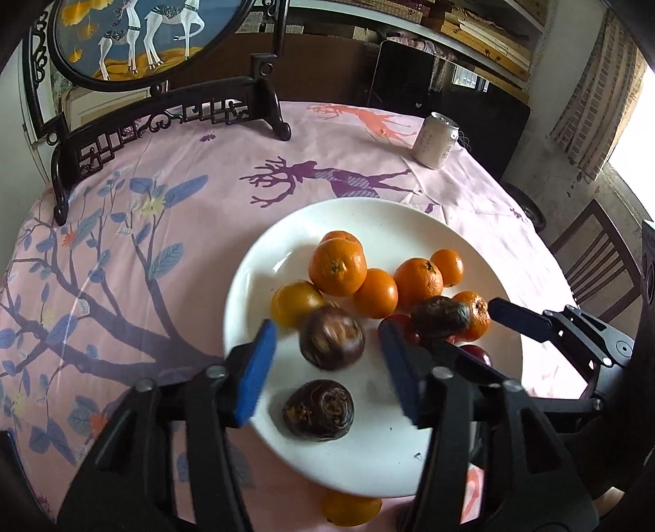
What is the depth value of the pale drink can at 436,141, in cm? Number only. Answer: 35.3
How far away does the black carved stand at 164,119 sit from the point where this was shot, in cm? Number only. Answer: 27.9
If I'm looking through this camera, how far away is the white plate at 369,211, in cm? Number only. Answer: 24.4
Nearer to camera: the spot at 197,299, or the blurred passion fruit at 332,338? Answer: blurred passion fruit at 332,338
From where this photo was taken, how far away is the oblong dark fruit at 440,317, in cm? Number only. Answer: 15.2
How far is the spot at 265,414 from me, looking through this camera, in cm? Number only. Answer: 12.3
